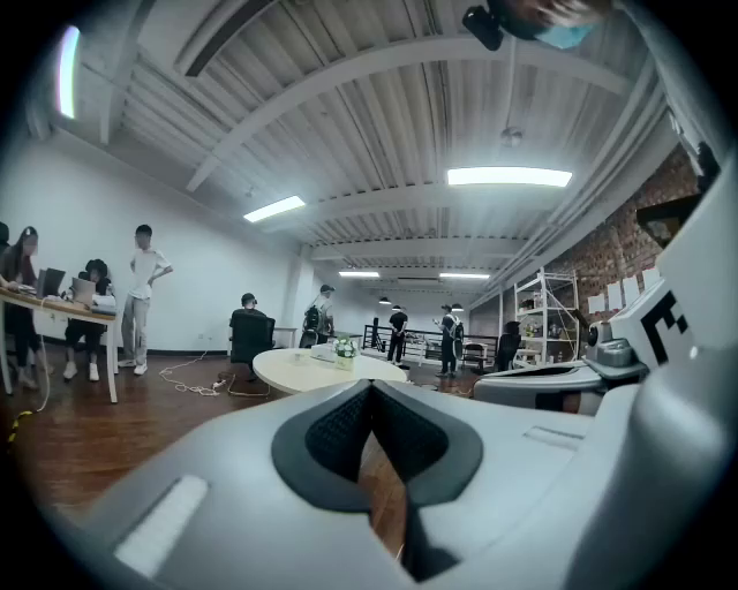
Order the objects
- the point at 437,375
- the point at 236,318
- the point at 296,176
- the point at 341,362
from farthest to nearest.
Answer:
the point at 437,375 > the point at 296,176 > the point at 236,318 > the point at 341,362

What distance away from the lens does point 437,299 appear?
18.252ft

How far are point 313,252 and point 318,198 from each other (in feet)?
7.078

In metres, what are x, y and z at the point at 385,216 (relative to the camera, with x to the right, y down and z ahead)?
(0.354, -1.424, 2.987)

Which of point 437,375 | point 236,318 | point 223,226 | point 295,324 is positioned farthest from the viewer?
point 295,324

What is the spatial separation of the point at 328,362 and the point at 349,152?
2.247 meters

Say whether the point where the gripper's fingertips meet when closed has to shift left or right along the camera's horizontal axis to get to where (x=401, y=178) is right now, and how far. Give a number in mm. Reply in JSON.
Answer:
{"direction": "right", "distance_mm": 468}

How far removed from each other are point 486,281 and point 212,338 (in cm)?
678.8

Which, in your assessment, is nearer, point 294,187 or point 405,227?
point 294,187

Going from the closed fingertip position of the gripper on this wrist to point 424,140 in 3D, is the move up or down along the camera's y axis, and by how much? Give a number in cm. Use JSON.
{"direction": "up", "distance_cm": 169.8}

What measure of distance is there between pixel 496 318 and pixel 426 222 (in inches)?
145.59

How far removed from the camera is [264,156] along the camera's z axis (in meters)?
1.743

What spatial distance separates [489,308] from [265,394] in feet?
19.511

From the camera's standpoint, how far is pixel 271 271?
377.4 cm

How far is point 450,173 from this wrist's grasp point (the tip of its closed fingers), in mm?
1727

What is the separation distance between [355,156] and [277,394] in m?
3.076

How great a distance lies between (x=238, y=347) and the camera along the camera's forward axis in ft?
5.475

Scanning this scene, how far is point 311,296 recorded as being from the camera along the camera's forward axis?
5108 mm

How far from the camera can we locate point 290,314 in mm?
4195

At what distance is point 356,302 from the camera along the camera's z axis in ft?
18.973

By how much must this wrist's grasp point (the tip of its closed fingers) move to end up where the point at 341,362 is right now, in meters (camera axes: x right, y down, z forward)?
(-0.160, 0.373, 0.935)

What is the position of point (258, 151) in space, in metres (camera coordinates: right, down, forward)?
(-1.380, -1.847, 1.653)

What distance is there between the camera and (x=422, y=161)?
173.5cm

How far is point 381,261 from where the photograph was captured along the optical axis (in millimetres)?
5260

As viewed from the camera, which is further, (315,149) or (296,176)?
(296,176)

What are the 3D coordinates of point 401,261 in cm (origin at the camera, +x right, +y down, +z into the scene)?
(105.5, -99.4, 504.3)

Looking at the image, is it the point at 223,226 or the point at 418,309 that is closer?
the point at 223,226
